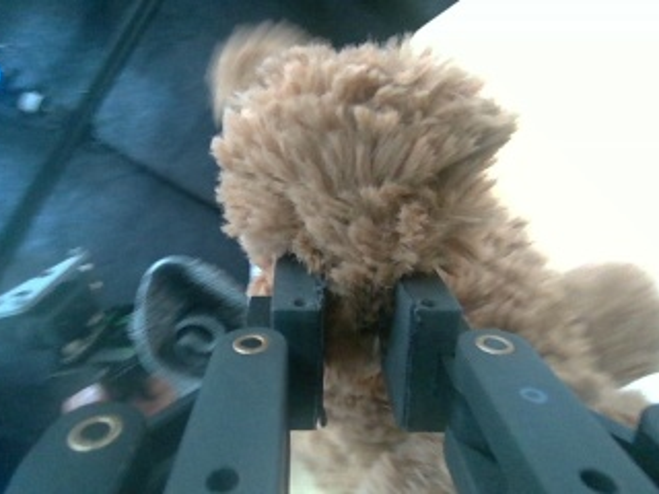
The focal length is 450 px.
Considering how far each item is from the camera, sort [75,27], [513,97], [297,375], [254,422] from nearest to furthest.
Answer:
[254,422]
[297,375]
[513,97]
[75,27]

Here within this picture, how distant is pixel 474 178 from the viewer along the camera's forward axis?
9.3cm

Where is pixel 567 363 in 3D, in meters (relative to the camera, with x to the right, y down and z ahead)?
(0.051, 0.025, 0.099)

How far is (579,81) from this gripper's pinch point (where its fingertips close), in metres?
0.28

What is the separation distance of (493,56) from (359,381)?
1.323ft

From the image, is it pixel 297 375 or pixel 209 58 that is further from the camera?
pixel 209 58

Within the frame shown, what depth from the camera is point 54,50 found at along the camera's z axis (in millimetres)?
1002

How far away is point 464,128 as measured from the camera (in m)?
0.09

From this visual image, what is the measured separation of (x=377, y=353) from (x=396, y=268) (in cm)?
2.0

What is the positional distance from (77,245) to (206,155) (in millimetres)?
386

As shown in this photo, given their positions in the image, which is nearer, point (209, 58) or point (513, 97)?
point (513, 97)

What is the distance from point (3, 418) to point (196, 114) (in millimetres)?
935

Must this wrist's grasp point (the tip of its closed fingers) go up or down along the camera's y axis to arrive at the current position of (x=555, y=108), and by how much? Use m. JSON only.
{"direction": "up", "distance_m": 0.102}

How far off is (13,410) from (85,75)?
2.866 ft

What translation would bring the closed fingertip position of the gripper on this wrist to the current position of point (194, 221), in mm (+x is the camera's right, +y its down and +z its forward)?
(-347, -72, 1010)

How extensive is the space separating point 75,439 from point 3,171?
4.057ft

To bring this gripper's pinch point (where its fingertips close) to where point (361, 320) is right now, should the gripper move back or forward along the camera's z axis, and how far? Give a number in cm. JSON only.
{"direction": "back", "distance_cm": 1.9}

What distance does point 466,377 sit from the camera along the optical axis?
0.07m

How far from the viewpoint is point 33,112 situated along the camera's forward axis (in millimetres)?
1013

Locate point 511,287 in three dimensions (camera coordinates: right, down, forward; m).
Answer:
(0.040, 0.009, 0.099)

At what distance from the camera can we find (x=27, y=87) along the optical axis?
1.00 meters

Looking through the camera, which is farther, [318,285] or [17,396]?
[17,396]

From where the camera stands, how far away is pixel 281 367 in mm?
65

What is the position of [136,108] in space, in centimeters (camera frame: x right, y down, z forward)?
(-46.8, -33.8, 106.1)

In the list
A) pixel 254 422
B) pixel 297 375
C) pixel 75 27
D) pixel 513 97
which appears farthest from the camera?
pixel 75 27

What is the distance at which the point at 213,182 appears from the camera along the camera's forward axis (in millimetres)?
1131

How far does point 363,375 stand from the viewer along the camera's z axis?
3.80 inches
